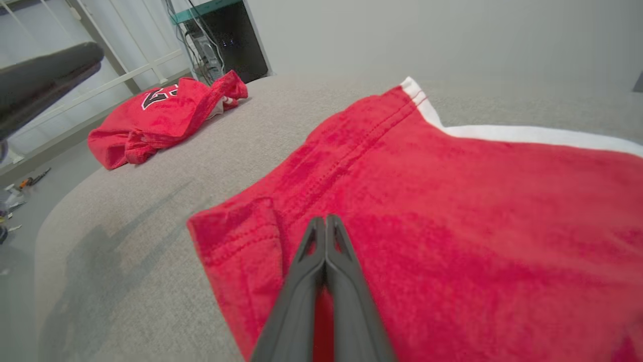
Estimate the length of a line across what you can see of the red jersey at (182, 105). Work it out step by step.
True size ≈ 23.1 cm
Endpoints: (93, 154), (238, 76)
Size in the image = √((238 - 93)² + (154 - 76)²) = 165 px
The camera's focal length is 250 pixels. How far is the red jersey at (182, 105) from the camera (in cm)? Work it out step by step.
Depth = focal length × true size / size in the image = 250 × 23.1 / 165 = 35.0 cm
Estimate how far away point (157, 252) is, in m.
0.18
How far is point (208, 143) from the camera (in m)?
0.29
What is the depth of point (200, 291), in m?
0.14
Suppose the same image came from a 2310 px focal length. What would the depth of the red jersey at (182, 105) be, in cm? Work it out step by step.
Depth = focal length × true size / size in the image = 2310 × 23.1 / 165 = 323.4 cm
